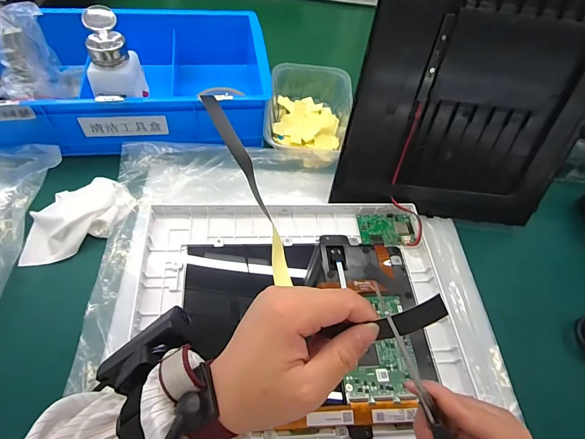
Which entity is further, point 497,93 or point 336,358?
point 497,93

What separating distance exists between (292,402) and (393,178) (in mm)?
293

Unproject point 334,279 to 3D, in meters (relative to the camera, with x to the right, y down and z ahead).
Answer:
(0.042, 0.061, 0.373)

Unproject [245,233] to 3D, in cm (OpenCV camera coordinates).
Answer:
(-5.4, 1.5, 39.9)

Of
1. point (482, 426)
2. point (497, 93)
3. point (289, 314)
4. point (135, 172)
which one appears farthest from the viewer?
point (135, 172)

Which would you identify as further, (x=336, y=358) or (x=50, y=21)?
(x=50, y=21)

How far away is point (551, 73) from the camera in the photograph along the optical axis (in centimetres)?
36.0

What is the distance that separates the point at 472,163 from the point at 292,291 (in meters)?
0.310

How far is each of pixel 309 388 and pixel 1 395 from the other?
0.327 m

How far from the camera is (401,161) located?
405 mm

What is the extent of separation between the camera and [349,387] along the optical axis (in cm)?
31.7

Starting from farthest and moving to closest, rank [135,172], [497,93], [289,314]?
[135,172] → [497,93] → [289,314]

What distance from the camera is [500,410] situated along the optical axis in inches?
9.79

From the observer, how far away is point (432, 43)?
335mm

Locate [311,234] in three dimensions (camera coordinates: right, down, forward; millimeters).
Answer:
(20, 17, 410)

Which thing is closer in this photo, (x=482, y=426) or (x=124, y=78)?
(x=482, y=426)

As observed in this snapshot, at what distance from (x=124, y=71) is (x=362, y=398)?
15.91 inches

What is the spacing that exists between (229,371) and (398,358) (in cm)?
19.8

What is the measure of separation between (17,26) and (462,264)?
55.2 centimetres

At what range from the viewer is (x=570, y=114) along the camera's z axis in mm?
385

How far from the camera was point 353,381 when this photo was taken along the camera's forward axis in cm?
32.0

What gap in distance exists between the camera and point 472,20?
0.331 m

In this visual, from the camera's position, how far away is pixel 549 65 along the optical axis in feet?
1.170
